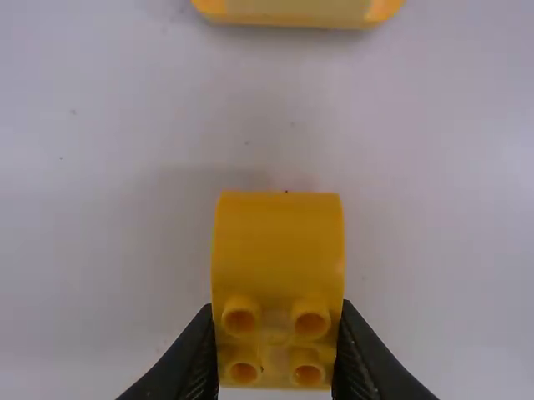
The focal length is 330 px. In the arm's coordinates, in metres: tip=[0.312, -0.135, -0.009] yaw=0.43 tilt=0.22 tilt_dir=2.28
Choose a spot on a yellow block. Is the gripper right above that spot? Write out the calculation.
Yellow block: pixel (278, 242)
Where the gripper would land: (275, 321)
Error right in the picture ≈ 0.001 m
Error up in the picture ≈ 0.028 m
Picture right, in the arm's axes = (cos(yaw), sin(yaw)) = (cos(0.43), sin(0.43)) = (0.909, 0.417)
Picture up, in the arm's axes = (-sin(yaw), cos(yaw)) = (-0.417, 0.909)
Move = error right × picture right + error up × picture up = 0.001 × (0.909, 0.417) + 0.028 × (-0.417, 0.909) = (-0.011, 0.026) m
Target = tip + move = (0.312, -0.135) + (-0.011, 0.026) = (0.301, -0.109) m
Length of the move = √((-0.011)² + 0.026²) = 0.028 m
Lined up (within 0.02 m)? 0.028 ≥ 0.02, so no
